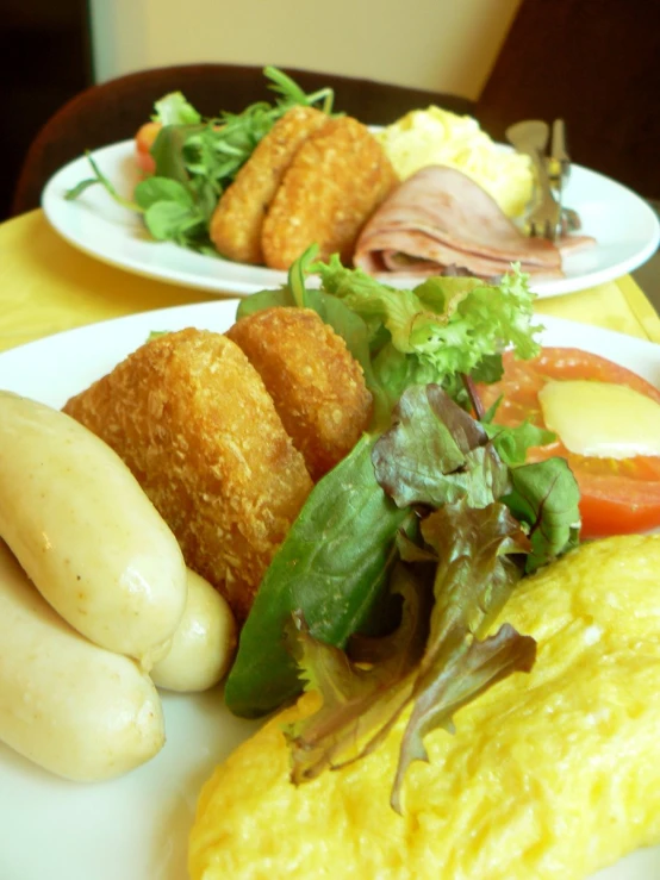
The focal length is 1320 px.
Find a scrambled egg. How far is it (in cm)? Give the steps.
Pixel: (459, 154)
Opposite edges: (388, 125), (533, 186)
Span in pixels = √((533 − 388)² + (186 − 125)²) = 157 px
Real span ≈ 7.1 cm
Depth = focal length × real span / span in pixels = 1320 × 7.1 / 157 = 59.7 cm
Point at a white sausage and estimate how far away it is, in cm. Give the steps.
Pixel: (199, 642)
Opposite edges: (184, 691), (215, 590)
Span in pixels = √((215 − 184)² + (691 − 590)²) = 106 px
Real span ≈ 2.6 cm
Depth = focal length × real span / span in pixels = 1320 × 2.6 / 106 = 32.4 cm
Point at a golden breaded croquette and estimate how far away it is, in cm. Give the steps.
Pixel: (203, 453)
Opposite edges: (143, 345), (265, 569)
Span in pixels = √((265 − 143)² + (569 − 345)²) = 255 px
Real span ≈ 6.5 cm
Depth = focal length × real span / span in pixels = 1320 × 6.5 / 255 = 33.6 cm
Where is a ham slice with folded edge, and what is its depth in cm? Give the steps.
Pixel: (450, 232)
Opposite edges: (367, 223), (591, 242)
Span in pixels = √((591 − 367)² + (242 − 223)²) = 225 px
Real span ≈ 8.8 cm
Depth = focal length × real span / span in pixels = 1320 × 8.8 / 225 = 51.6 cm
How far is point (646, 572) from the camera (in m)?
0.334
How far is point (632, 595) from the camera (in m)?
0.327
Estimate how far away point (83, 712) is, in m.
0.294
